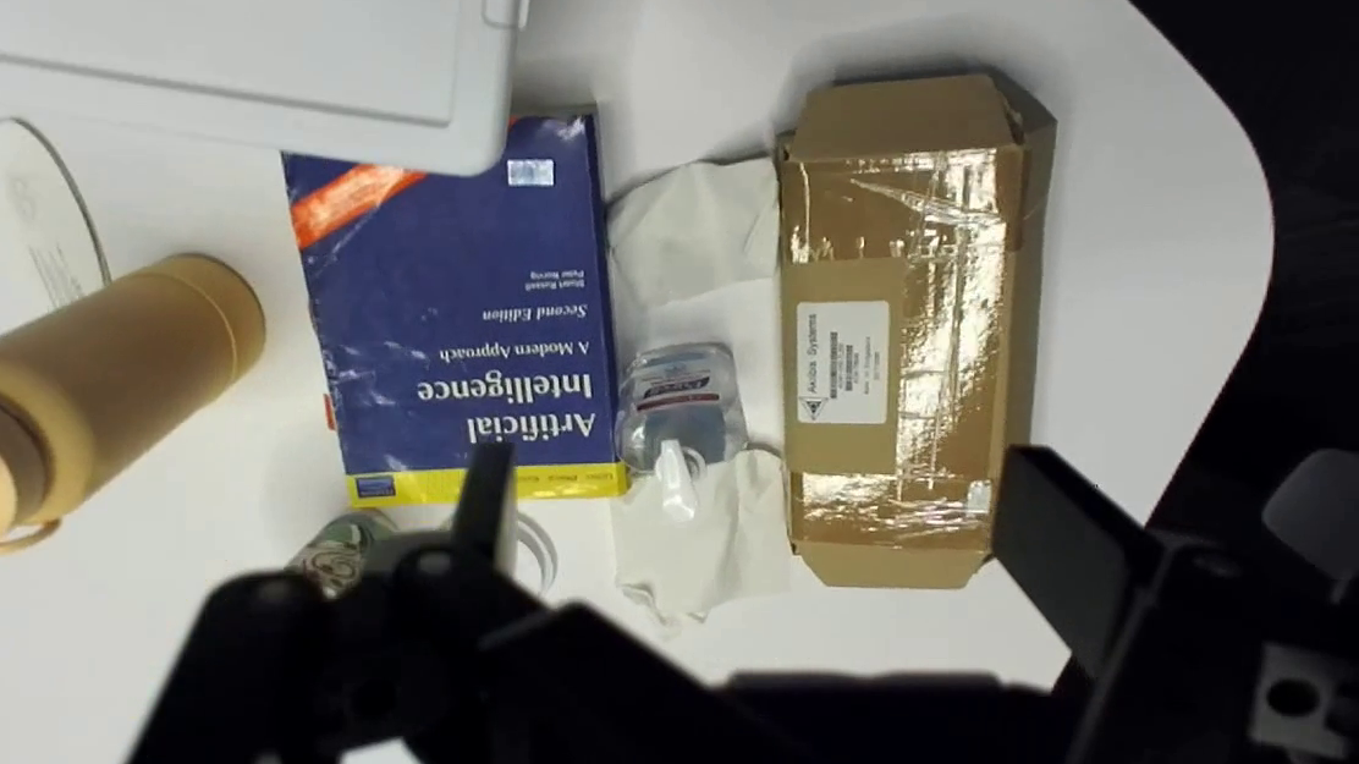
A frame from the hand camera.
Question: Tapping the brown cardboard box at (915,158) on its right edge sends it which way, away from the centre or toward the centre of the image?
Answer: Toward the centre

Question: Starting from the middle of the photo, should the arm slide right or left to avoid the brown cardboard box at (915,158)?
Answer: Left

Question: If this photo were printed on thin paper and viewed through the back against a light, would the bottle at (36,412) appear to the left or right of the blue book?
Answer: Right

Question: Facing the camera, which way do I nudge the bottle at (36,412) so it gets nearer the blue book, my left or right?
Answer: Left

